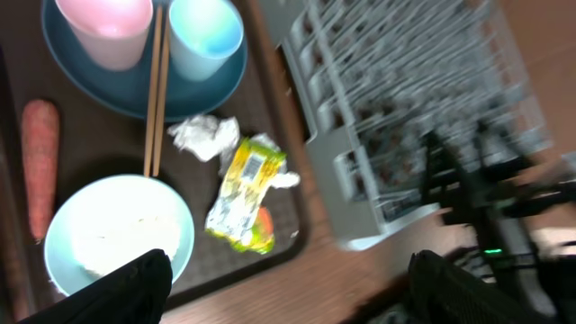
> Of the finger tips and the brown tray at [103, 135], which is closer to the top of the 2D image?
the brown tray at [103, 135]
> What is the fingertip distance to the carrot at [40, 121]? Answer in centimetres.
30.1
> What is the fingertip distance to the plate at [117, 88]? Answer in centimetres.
32.5
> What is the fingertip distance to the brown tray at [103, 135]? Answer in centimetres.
30.6
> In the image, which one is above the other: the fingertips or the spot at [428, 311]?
the fingertips
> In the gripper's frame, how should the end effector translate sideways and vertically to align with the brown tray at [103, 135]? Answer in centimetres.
left 20.4, then down 4.0
